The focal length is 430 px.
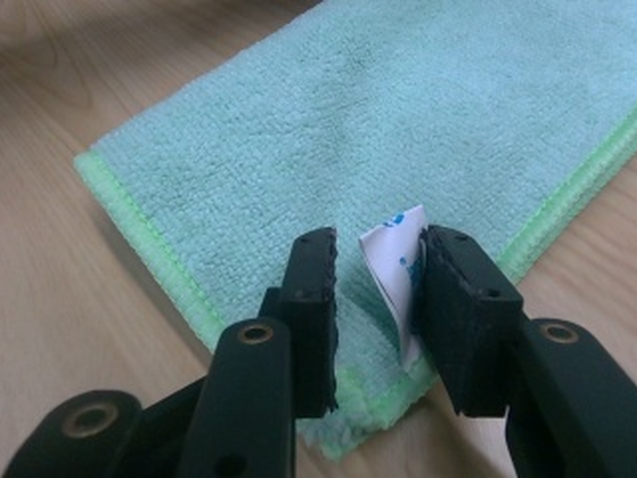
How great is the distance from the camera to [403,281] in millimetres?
90

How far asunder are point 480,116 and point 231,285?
0.09m

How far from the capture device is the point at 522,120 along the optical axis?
0.411 feet

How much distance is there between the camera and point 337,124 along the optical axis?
0.438 ft

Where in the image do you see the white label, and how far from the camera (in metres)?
[399, 269], 0.091 metres

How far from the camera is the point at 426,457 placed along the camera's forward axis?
0.09m

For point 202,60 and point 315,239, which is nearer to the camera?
point 315,239

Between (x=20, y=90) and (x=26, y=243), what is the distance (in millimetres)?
87

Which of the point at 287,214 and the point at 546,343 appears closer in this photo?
the point at 546,343

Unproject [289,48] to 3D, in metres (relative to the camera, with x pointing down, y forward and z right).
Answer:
(-0.071, 0.161, -0.010)

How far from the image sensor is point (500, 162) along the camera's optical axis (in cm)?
11.4

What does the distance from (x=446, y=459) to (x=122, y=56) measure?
0.655 ft

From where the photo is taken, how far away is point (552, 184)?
0.11m

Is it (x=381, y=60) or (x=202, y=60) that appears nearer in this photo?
(x=381, y=60)

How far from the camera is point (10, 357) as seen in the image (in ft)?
0.41

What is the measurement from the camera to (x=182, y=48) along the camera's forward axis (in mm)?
191

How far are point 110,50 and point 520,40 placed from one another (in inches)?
6.83

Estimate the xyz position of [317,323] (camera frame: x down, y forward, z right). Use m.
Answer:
(0.014, 0.071, 0.000)
